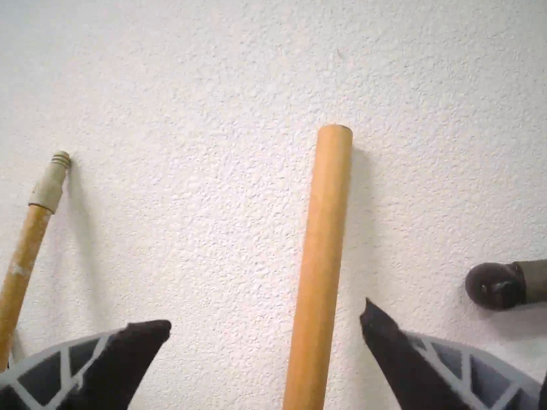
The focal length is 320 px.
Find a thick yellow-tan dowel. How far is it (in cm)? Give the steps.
Pixel: (315, 307)
Endpoints: (290, 348), (330, 354)
Size in pixels = √((330 - 290)² + (354 - 348)²) = 40 px
Actual size ≈ 2.9 cm
Distance = focal length · actual size / size in pixels = 320 · 2.9 / 40 = 23.2 cm
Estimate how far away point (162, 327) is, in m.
0.106
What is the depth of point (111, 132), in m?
0.341
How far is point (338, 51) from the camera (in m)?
0.280
